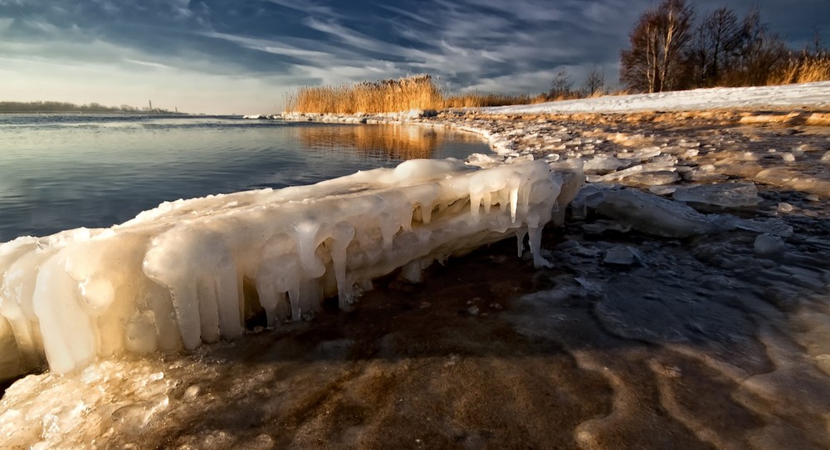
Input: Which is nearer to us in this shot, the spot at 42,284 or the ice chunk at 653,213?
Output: Looks like the spot at 42,284.
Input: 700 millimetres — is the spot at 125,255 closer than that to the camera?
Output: no
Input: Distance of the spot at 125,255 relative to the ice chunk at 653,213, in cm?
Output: Around 231.9 centimetres.
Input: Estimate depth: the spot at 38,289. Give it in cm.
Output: About 164.2 centimetres from the camera.
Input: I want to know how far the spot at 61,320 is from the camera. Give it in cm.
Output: The depth is 164.9 centimetres.
